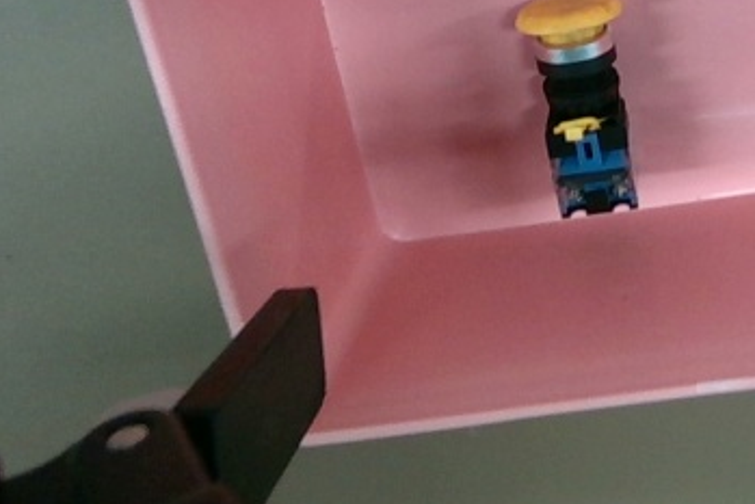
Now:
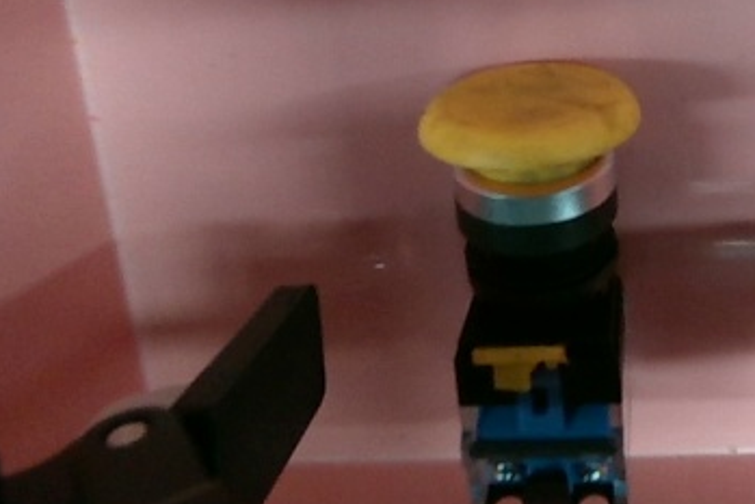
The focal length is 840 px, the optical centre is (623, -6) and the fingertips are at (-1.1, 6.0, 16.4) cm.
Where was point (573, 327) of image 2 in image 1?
[600, 112]
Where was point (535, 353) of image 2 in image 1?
[584, 121]
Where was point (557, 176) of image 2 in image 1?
[585, 37]
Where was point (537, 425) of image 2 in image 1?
[588, 163]
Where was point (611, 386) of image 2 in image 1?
[622, 142]
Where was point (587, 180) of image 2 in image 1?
[600, 39]
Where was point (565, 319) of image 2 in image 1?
[596, 109]
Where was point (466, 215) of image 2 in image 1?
[542, 63]
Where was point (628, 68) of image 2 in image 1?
out of view
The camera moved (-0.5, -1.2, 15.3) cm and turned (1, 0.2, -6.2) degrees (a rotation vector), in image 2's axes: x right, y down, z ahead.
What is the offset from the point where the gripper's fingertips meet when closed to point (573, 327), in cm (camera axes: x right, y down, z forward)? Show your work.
Match in image 1: (600, 112)
Lens distortion: small
With the camera's turn undone = (600, 112) rotated by (-1, -0.2, 6.2) degrees = (584, 124)
Disparity in y = 124 - 327 = -203 px
Pixels from centre = 124 - (-6) = 130 px
Depth = (focal length × move down - pixels from centre × move ahead) / disparity = (840 × (-1.2) - 130 × 15.3) / (-203) = (-1008 - 1989) / (-203) = -2997 / (-203) = 14.8 cm
Right of the camera = (x - centre x) × depth / focal length = (573 - 623) × 14.8 / 840 = -0.9 cm
Down from the camera = (y - centre y) × depth / focal length = (327 - (-6)) × 14.8 / 840 = 5.9 cm
Offset = (right, down, depth) - fingertips = (-0.9, 5.9, 14.8) - (-1.1, 6.0, 16.4) = (0.2, -0.1, -1.6) cm
Between the fingers? yes
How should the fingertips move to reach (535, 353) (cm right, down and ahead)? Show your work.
Match in image 1: (584, 121)
Lens distortion: small
With the camera's turn undone = (584, 121) rotated by (-1, -0.2, 6.2) degrees = (567, 131)
Disparity in y = 131 - 353 = -222 px
Pixels from centre = 131 - (-6) = 137 px
Depth = (focal length × move down - pixels from centre × move ahead) / disparity = (840 × (-1.2) - 137 × 15.3) / (-222) = (-1008 - 2096.1) / (-222) = -3104.1 / (-222) = 14.0 cm
Right of the camera = (x - centre x) × depth / focal length = (535 - 623) × 14.0 / 840 = -1.5 cm
Down from the camera = (y - centre y) × depth / focal length = (353 - (-6)) × 14.0 / 840 = 6.0 cm
Offset = (right, down, depth) - fingertips = (-1.5, 6.0, 14.0) - (-1.1, 6.0, 16.4) = (-0.4, 0.0, -2.4) cm
Between the fingers? yes
